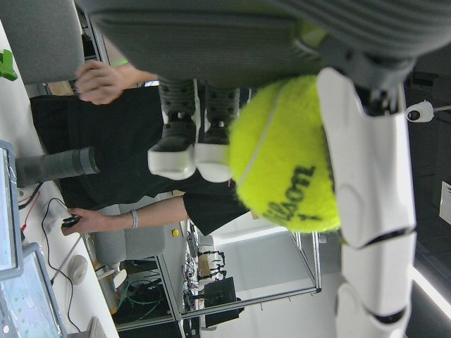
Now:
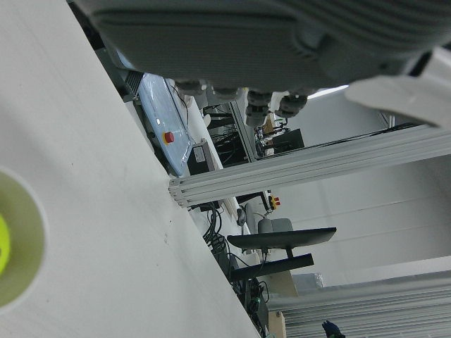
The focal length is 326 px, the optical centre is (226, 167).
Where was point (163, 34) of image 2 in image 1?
on the gripper
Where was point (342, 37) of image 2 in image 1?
on the gripper
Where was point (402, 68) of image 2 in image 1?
on the gripper
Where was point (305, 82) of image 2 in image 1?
on the gripper
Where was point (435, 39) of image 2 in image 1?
on the gripper
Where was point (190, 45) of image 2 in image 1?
on the gripper
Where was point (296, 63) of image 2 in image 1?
on the gripper
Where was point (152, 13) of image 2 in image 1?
on the gripper
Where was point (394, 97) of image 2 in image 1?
moved
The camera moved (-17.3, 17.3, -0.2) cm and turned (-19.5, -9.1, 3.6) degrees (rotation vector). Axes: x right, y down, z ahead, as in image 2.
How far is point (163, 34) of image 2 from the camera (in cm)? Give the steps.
Match in image 1: it moves with the camera, so can't triangulate
Estimated depth ≈ 7.1 cm
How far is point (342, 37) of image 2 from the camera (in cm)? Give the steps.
Match in image 1: it moves with the camera, so can't triangulate
Estimated depth ≈ 6.3 cm
